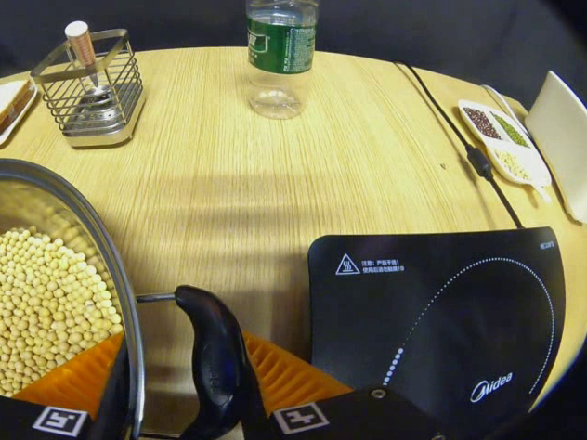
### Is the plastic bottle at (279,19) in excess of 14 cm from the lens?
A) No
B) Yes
B)

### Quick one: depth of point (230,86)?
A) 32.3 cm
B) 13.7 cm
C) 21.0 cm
A)

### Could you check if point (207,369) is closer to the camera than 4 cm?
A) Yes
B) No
B)

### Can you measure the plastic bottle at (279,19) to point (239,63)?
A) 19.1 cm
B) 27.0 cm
A)

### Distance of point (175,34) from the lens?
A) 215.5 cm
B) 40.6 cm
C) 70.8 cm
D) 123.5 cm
B)

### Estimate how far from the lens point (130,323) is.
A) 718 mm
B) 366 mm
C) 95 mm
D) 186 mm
C)

